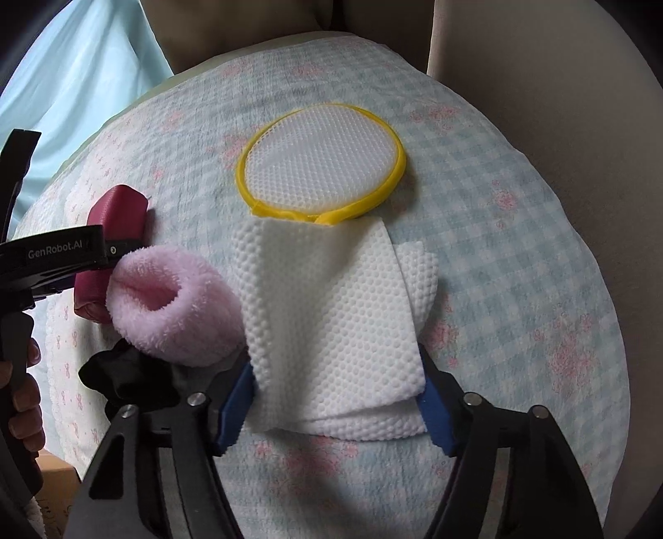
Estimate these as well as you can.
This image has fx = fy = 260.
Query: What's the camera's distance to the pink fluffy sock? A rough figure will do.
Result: 93 millimeters
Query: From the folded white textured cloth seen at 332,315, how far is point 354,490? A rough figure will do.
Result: 95 millimeters
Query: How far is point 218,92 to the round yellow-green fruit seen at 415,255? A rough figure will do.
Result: I can't tell, because I don't see any round yellow-green fruit.
